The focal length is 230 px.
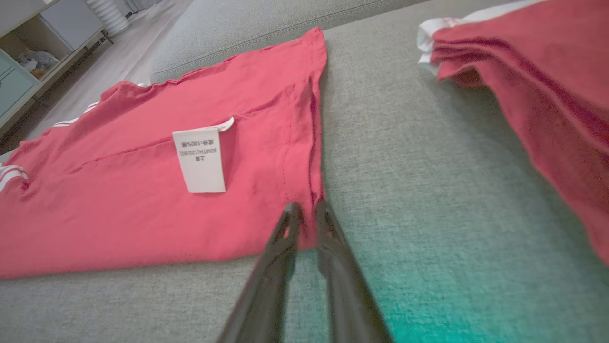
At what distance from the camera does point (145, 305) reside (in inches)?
4.43

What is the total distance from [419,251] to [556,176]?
2.03 inches

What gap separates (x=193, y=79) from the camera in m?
0.250

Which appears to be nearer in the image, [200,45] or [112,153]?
[112,153]

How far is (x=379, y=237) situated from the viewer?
0.331 ft

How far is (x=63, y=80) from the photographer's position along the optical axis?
204.4 centimetres

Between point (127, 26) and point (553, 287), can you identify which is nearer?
point (553, 287)

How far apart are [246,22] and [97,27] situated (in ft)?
9.240

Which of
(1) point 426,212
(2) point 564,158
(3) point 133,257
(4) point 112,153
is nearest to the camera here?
(2) point 564,158

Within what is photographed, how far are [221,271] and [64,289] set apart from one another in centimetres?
10.6

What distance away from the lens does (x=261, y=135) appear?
14.3cm

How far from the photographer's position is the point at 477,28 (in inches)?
4.30

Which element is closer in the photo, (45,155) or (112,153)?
(112,153)

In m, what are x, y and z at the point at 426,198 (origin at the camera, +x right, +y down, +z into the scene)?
(0.054, 0.004, 0.104)

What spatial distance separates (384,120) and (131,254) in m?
0.159

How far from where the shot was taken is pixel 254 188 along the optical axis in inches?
4.71

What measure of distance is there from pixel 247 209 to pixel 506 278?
0.358 ft

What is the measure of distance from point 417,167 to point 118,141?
0.235 meters

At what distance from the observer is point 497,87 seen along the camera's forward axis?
0.083 m

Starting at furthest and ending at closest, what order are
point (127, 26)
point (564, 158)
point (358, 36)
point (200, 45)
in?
point (127, 26), point (200, 45), point (358, 36), point (564, 158)

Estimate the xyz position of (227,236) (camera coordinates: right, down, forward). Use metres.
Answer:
(-0.037, 0.022, 0.113)

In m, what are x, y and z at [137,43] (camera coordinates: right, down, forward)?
(-1.441, -1.272, 1.955)

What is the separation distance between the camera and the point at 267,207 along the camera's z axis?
113 mm
